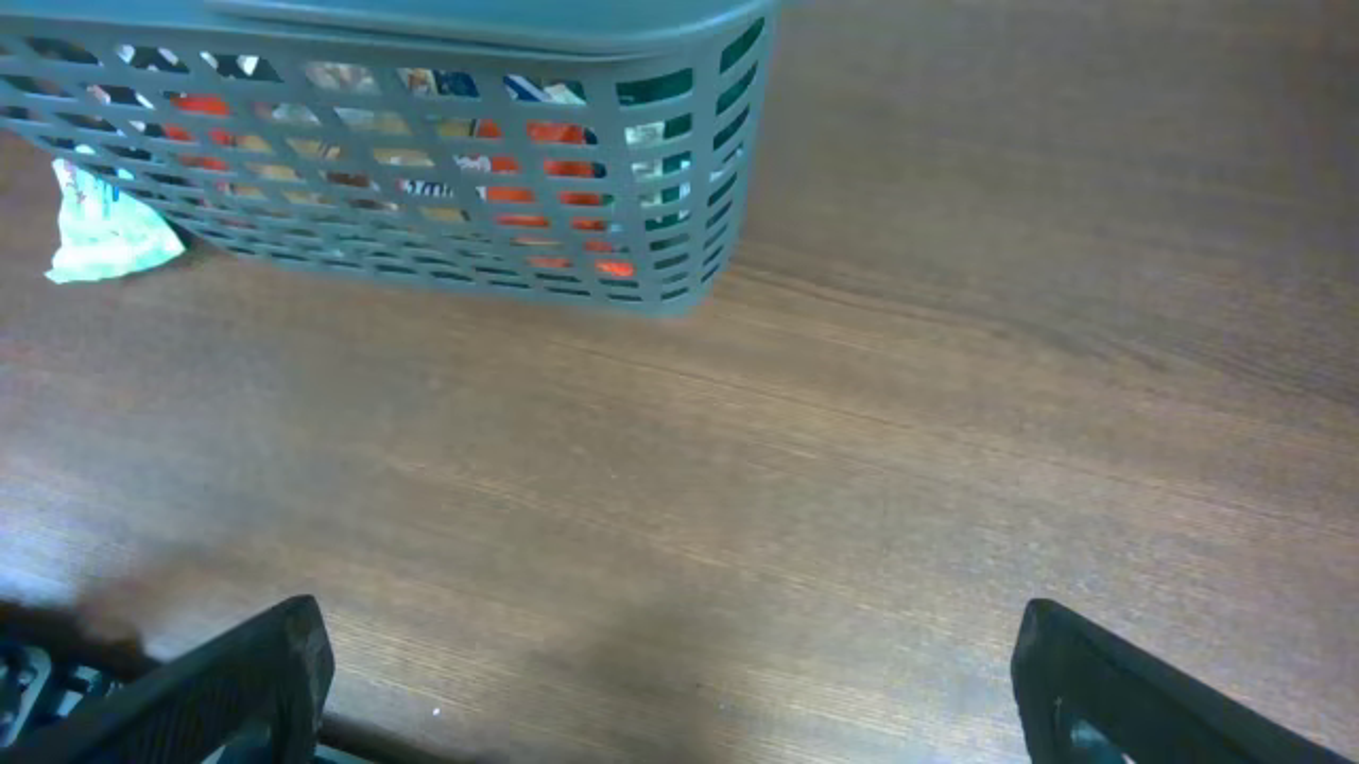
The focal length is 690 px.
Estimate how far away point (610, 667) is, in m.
0.38
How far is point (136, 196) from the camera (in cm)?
36.3
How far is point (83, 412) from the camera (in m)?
0.46
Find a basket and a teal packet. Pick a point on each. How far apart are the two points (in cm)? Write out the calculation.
Basket: pixel (425, 128), depth ≈ 25.2 cm
Teal packet: pixel (107, 223), depth ≈ 47.5 cm
Gap in the image plane ≈ 30.4 cm
Depth gap = 47.5 - 25.2 = 22.3 cm
Total distance = √(gap in the image plane² + depth gap²) = √(30.4² + 22.3²) = 37.7 cm
